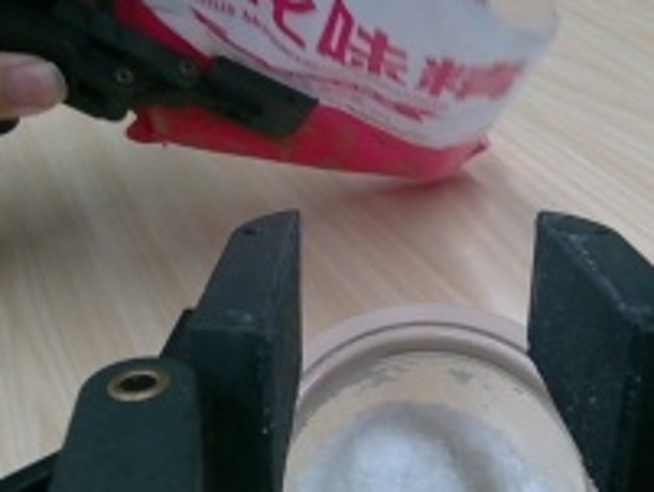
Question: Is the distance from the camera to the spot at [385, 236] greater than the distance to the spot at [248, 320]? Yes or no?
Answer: Yes.

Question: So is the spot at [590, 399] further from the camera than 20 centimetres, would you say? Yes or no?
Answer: No.

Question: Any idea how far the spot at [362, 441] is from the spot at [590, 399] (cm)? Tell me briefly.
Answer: The spot at [590, 399] lies at a distance from the spot at [362, 441] of about 9.3 centimetres.

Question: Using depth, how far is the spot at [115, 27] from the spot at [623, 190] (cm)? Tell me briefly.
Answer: The straight-line distance between the spot at [115, 27] and the spot at [623, 190] is 21.7 centimetres.

